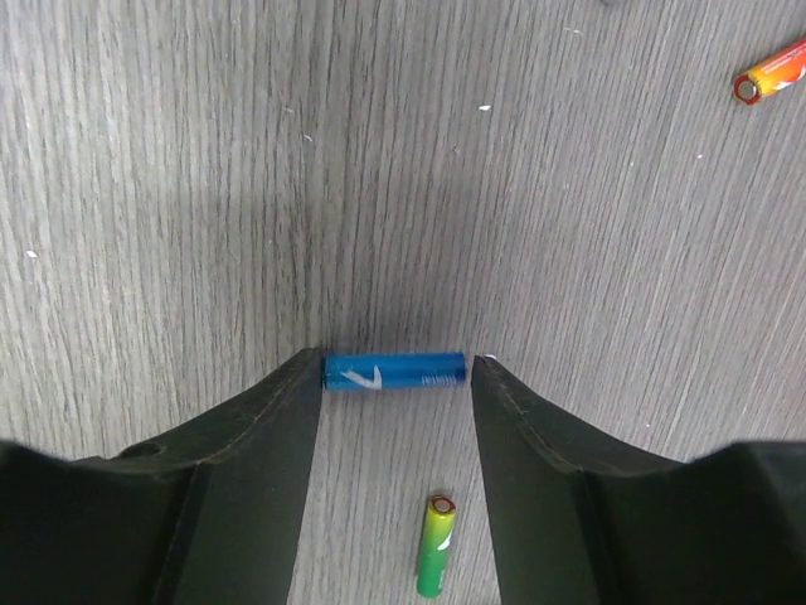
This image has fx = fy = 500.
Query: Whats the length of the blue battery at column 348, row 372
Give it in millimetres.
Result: approximately 43 millimetres
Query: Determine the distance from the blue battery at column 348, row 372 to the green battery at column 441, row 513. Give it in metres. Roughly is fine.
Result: approximately 0.07 metres
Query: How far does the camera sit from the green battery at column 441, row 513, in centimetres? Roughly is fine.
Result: approximately 18 centimetres
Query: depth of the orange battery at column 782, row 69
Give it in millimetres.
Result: approximately 145 millimetres
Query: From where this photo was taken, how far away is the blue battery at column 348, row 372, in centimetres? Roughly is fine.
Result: approximately 15 centimetres
